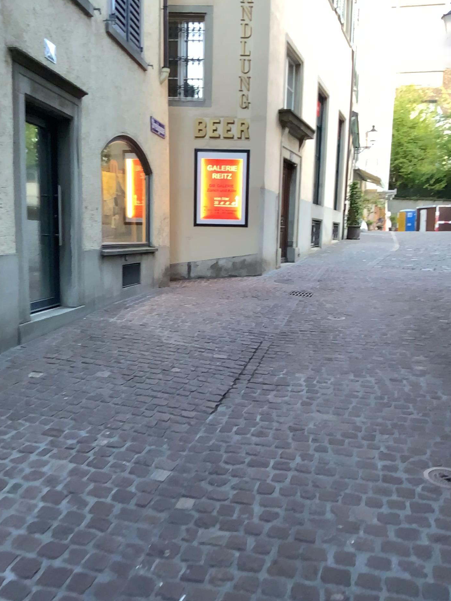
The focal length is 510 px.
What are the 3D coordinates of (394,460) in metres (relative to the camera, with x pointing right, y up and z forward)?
(0.88, -0.83, 2.68)

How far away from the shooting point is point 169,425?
122 inches

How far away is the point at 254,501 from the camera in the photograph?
2.33 meters

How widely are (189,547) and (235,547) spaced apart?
0.18 meters

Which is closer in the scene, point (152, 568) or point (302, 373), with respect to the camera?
point (152, 568)

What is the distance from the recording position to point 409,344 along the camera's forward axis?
16.0 ft

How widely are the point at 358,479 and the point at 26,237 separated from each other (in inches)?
138

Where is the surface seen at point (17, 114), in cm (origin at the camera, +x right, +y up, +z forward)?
(-169, 151, 415)

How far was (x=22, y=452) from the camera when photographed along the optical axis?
2630 mm

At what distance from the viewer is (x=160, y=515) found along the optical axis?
7.27 feet

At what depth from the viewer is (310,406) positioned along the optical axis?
3.42 m

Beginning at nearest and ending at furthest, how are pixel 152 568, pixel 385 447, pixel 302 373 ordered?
1. pixel 152 568
2. pixel 385 447
3. pixel 302 373

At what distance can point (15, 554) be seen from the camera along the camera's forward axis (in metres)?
1.92

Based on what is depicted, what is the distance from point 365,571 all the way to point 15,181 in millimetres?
3748

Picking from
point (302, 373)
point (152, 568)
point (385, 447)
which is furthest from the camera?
point (302, 373)

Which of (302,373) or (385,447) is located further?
(302,373)

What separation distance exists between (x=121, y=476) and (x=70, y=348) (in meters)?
2.16

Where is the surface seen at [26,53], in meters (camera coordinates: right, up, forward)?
(-1.63, 2.03, 4.22)

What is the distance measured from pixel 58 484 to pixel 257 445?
3.50 feet

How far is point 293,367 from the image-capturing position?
4221 millimetres

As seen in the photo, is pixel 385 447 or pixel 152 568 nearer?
pixel 152 568

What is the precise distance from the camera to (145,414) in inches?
128

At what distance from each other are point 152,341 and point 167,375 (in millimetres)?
897
